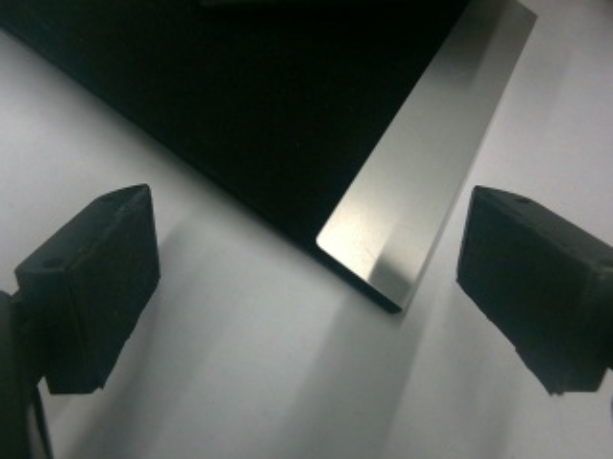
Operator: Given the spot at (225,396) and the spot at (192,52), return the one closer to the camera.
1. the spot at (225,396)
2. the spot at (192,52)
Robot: 1
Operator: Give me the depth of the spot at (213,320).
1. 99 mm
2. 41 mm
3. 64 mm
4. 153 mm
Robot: 1
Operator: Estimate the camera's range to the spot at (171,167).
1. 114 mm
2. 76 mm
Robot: 1
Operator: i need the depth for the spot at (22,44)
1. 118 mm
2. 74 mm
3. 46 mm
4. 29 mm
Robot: 1
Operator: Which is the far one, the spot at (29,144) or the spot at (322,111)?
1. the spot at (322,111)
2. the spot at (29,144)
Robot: 1
